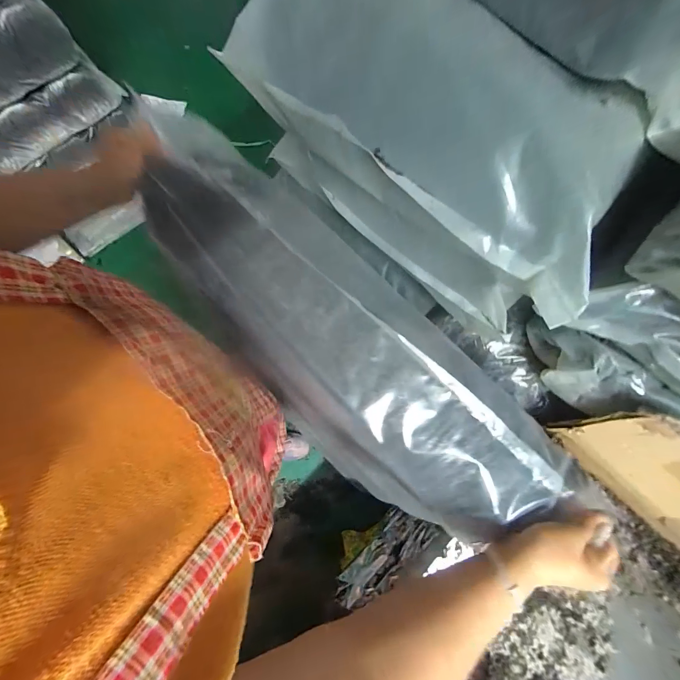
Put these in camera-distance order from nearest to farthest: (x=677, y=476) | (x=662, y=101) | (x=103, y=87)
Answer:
(x=662, y=101) < (x=677, y=476) < (x=103, y=87)

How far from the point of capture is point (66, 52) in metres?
1.040

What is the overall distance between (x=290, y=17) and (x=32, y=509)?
0.596m

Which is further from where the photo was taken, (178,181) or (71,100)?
(71,100)

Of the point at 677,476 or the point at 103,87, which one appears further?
the point at 103,87

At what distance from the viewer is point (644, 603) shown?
563 millimetres

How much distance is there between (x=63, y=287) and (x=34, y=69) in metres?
1.457

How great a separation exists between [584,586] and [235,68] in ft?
2.709

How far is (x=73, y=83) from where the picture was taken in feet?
3.655

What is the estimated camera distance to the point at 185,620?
156mm

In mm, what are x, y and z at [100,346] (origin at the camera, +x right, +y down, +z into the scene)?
(-150, 4, 191)

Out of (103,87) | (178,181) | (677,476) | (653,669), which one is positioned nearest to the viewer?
(178,181)

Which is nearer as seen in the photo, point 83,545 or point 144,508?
point 83,545

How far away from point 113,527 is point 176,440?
0.054 meters

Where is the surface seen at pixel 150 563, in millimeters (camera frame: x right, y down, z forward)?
(-93, 110, 151)

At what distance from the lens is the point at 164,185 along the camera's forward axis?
417 mm

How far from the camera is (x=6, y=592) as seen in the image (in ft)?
0.385

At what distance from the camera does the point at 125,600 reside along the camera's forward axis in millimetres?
135

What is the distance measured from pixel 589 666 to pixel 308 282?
823 millimetres

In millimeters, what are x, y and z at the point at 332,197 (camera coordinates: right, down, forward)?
(-17, -315, 675)

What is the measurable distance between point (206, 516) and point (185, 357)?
0.389ft

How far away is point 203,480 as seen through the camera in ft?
0.651

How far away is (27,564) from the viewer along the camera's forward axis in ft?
0.411
